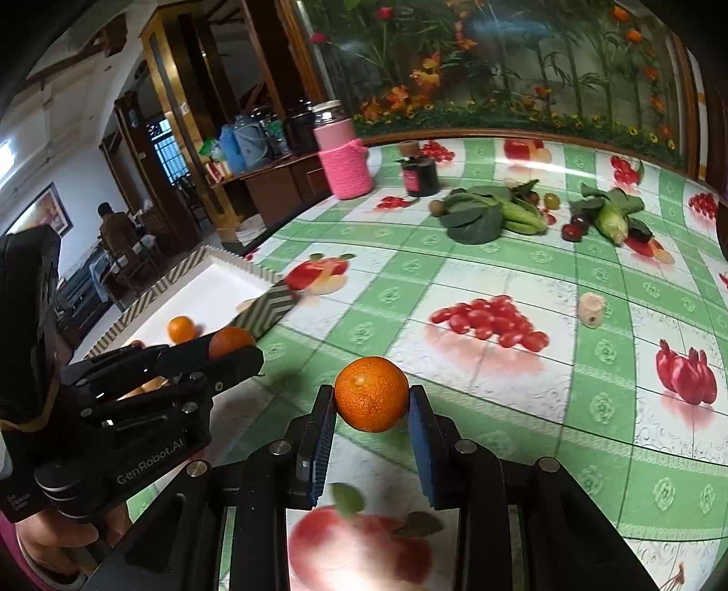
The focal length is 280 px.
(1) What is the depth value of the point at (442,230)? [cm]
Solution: 31.8
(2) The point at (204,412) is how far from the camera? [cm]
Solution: 10.0
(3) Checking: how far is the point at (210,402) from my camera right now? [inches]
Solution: 4.4
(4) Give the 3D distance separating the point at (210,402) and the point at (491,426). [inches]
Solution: 6.1
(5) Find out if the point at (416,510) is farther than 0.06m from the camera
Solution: Yes.
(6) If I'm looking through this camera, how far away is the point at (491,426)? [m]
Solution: 0.150
